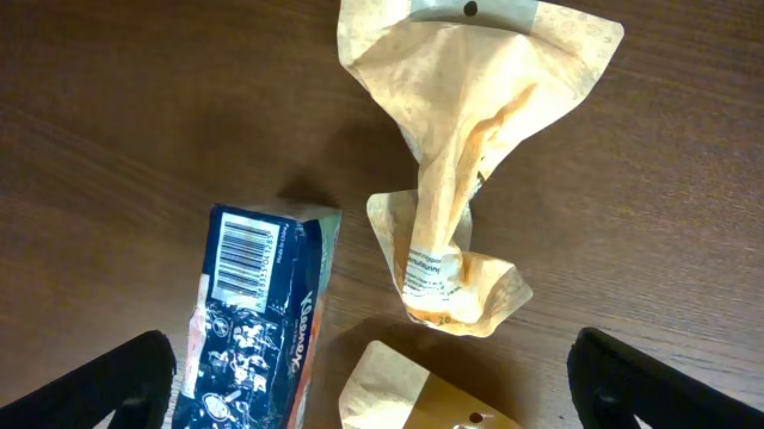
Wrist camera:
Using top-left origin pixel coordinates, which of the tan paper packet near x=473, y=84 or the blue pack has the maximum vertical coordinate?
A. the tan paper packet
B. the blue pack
B.
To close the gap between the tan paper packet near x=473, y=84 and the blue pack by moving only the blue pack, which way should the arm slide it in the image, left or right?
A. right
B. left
A.
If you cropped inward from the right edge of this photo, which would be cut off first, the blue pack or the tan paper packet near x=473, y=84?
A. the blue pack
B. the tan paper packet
B.
